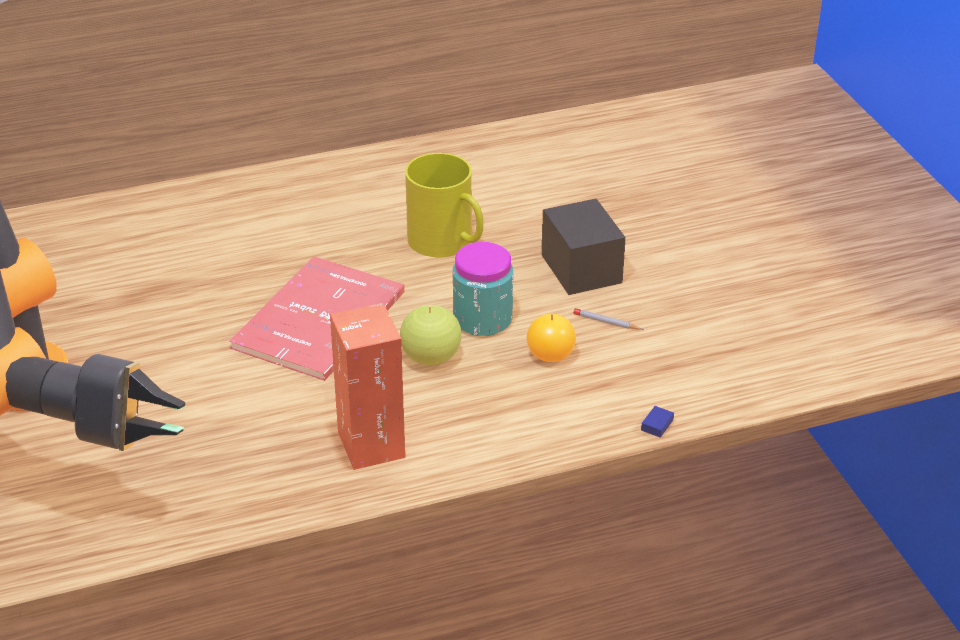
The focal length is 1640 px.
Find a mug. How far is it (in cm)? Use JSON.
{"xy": [440, 205], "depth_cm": 220.2}
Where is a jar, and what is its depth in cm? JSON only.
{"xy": [483, 288], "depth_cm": 206.4}
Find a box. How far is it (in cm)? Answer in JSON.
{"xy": [368, 385], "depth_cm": 185.1}
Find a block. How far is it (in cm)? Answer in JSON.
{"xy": [657, 421], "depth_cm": 197.1}
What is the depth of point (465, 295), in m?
2.080
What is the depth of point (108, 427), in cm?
178.3
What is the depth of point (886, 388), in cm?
204.0
